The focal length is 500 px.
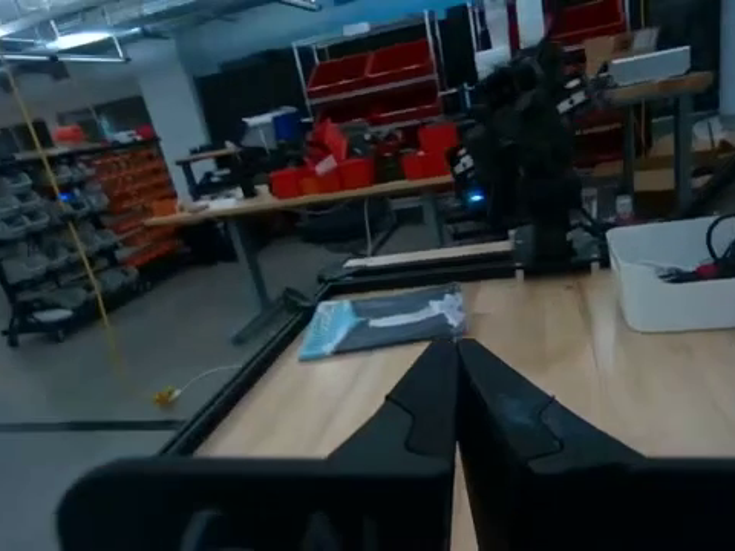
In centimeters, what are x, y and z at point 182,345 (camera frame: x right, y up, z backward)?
(-114.1, -43.5, -321.3)

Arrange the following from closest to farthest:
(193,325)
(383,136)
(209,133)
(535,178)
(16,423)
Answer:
(535,178)
(383,136)
(16,423)
(193,325)
(209,133)

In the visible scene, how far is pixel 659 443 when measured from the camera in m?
0.356

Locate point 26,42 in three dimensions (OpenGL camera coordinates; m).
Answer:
(-3.057, 2.111, -4.785)

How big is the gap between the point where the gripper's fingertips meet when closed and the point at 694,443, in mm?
345

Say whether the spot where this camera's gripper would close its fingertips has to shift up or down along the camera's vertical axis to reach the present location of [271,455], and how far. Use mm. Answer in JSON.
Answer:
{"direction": "down", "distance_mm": 146}

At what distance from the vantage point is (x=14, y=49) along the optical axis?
4.741 meters

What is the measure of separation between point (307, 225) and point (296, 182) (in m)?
0.885

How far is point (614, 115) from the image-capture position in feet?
10.017

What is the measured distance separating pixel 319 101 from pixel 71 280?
2554mm

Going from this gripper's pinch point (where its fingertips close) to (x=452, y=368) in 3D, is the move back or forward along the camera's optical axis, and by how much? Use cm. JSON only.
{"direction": "back", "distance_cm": 2.1}

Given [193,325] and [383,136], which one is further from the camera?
[193,325]

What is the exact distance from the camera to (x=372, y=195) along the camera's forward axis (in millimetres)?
2288

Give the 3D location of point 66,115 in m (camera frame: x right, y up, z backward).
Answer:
(-2.775, 1.487, -4.875)

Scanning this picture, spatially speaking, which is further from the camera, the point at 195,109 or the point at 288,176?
the point at 195,109

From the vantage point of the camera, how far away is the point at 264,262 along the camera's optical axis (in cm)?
420.4

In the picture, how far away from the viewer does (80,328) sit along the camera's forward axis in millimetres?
3998

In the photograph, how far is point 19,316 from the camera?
12.894 feet

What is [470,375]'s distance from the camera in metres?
0.084

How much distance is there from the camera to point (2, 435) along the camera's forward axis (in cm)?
264.0

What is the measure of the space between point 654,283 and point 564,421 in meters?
0.473

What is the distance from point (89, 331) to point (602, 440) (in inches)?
171.55

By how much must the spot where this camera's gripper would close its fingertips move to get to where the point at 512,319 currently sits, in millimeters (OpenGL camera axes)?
(161, -35, -501)

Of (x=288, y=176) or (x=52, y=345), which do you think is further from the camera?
(x=52, y=345)

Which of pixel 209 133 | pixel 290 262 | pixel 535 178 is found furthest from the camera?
pixel 209 133

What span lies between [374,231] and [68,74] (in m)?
3.744

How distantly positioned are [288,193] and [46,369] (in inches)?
83.88
